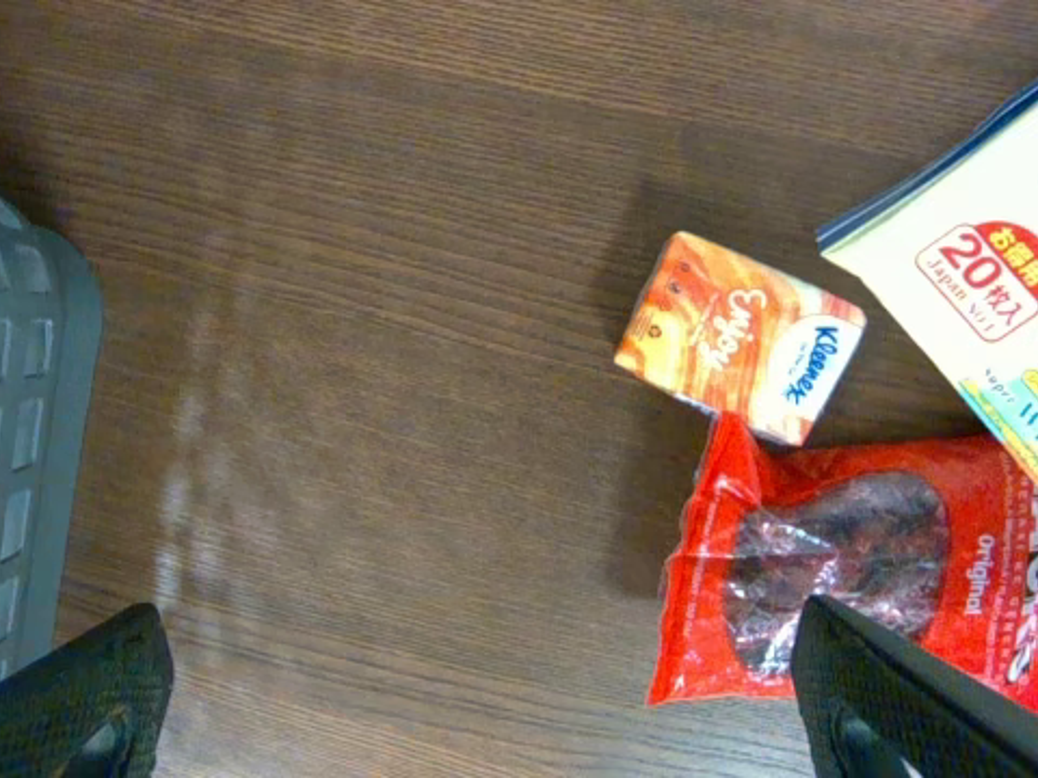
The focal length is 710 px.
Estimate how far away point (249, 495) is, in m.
0.31
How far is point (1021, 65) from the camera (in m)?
0.25
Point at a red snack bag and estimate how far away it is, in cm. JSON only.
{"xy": [909, 528], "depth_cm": 24.4}
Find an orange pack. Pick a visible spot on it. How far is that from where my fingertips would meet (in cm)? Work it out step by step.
Where the fingertips would meet: at (478, 638), depth ≈ 9.5 cm
Orange pack: at (740, 338), depth ≈ 25.0 cm
Ahead = object depth − fingertip depth = 25.0 − 9.5 = 15.5 cm
Right of the fingertips ≈ 9.2 cm
Down from the fingertips ≈ -5.2 cm
Total distance = √(ahead² + right² + down²) = √(15.5² + 9.2² + (-5.2)²) = 18.8 cm
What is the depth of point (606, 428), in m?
0.29
